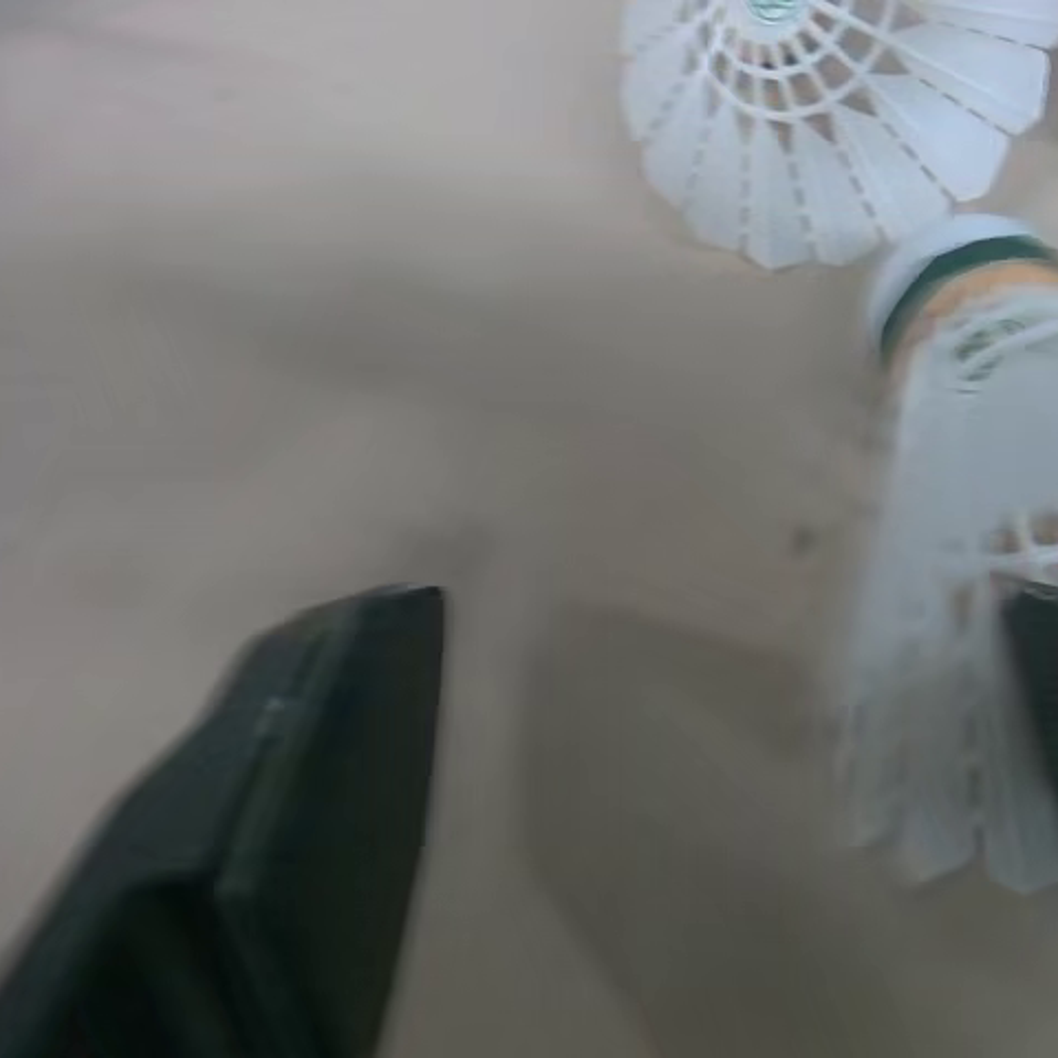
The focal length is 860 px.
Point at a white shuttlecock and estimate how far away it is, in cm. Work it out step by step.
Location: (810, 131)
Edges: (631, 134), (1015, 134)
Apparent size = 1015 - 631 = 384 px
Real size: about 6.7 cm
Depth = focal length * real size / apparent size = 860 * 6.7 / 384 = 15.0 cm
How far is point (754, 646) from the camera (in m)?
0.114
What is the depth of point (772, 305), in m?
0.145
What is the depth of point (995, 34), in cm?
14.3
